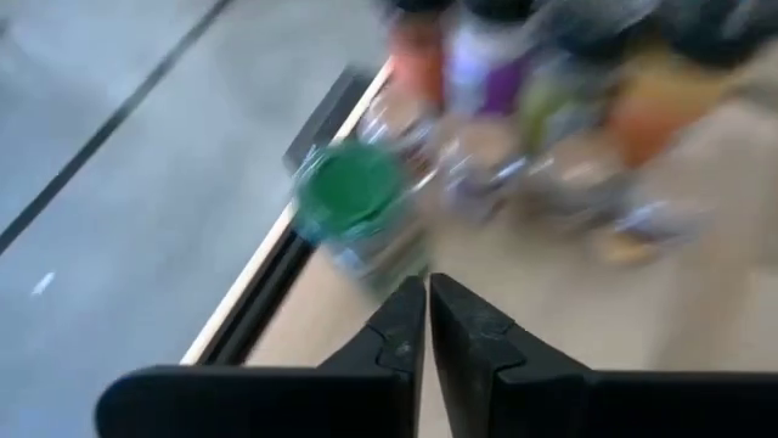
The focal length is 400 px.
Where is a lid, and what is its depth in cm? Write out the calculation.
Pixel: (349, 180)
Opposite edges: (298, 199), (401, 176)
Size in the image = sqrt((401 - 298)^2 + (199 - 176)^2) = 106 px
Real size ≈ 4.1 cm
Distance from the camera = focal length * real size / size in the image = 400 * 4.1 / 106 = 15.5 cm
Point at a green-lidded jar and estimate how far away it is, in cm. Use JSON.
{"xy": [358, 213], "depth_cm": 14.5}
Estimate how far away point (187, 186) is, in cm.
137.6
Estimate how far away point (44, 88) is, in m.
1.735
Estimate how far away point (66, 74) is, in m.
1.749
